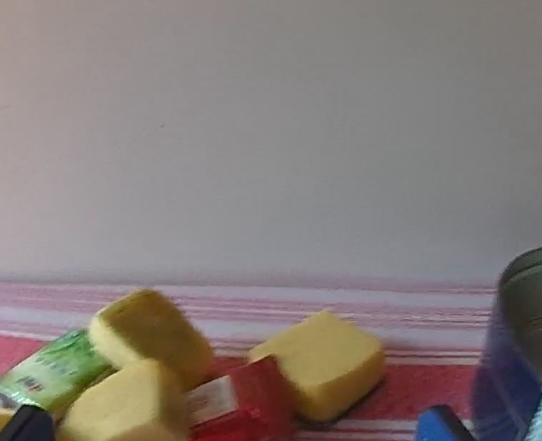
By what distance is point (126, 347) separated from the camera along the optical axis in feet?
0.691

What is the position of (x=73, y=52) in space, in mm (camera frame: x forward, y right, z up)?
(308, -151, 137)

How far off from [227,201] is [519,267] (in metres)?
0.219

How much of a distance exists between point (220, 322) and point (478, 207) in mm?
225

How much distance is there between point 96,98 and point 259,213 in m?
0.159

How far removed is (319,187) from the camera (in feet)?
1.112

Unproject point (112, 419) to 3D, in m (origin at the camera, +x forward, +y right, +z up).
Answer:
(0.165, -0.067, -0.083)

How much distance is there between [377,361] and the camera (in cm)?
22.4

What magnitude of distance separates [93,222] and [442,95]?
0.299 metres

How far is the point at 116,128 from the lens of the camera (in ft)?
1.080

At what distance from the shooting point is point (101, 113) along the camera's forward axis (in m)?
0.325

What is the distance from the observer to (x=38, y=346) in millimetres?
278

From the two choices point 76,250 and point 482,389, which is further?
point 76,250

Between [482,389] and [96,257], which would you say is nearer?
[482,389]

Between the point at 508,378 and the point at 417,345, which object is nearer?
the point at 508,378

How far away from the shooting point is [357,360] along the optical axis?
0.219 m

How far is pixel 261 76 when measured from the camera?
31.2cm

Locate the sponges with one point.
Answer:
[118,433]
